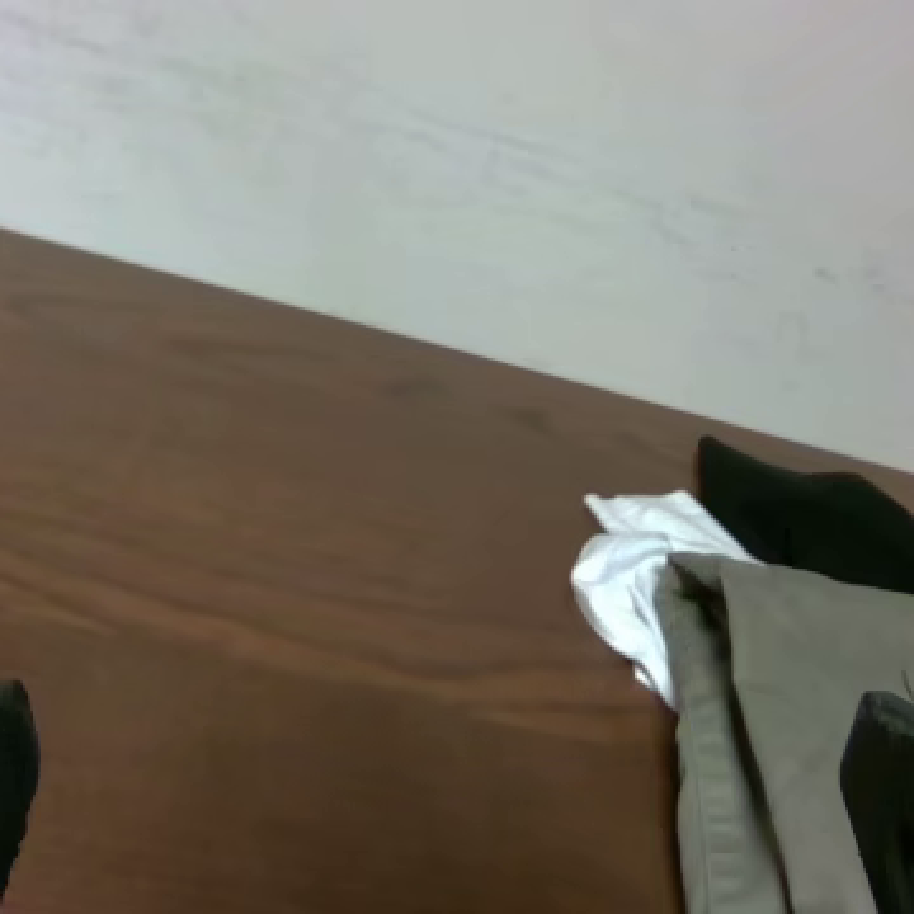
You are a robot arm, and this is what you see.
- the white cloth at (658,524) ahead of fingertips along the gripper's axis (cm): 33.7
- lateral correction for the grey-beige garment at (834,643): right
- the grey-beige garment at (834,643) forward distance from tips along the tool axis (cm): 19.8
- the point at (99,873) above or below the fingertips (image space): below
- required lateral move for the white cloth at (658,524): right
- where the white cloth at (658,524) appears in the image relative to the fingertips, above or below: above
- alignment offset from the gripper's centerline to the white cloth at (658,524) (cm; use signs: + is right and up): [12.2, -15.9]
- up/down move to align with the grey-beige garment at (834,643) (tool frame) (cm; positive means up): -13.5
